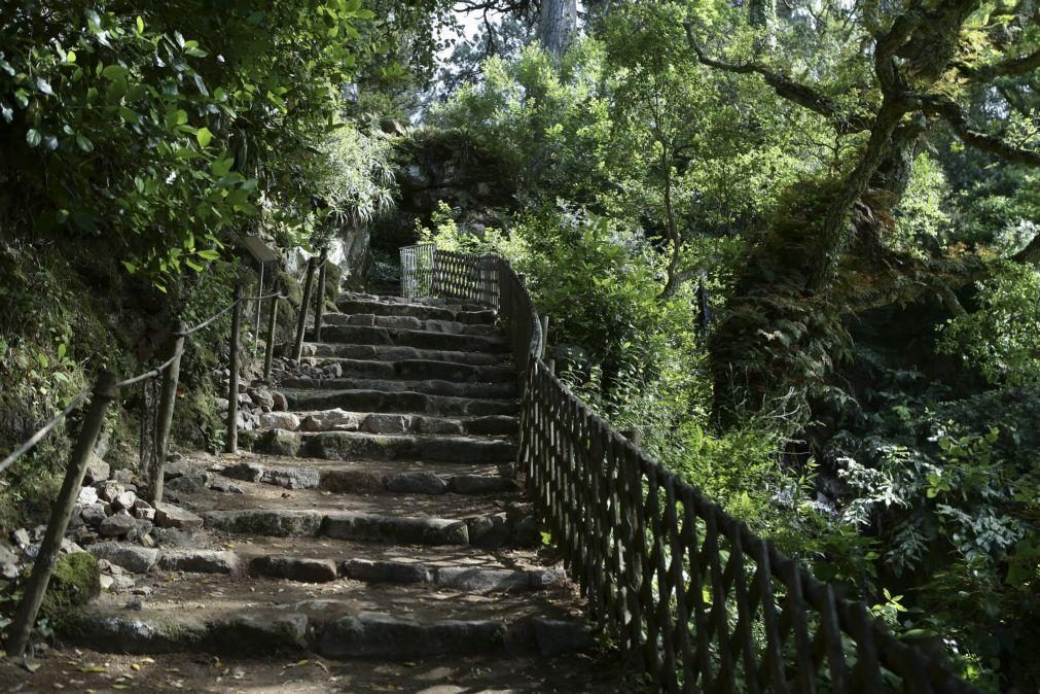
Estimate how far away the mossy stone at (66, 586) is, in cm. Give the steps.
Endpoints: (79, 551), (56, 620)
Physical span ≈ 33.3 cm
Apparent span = √((79 - 56)² + (620 - 551)²) = 73 px
Focal length ≈ 810 px
Distance from the camera = focal length × physical span / apparent span = 810 × 33.3 / 73 = 369.5 cm
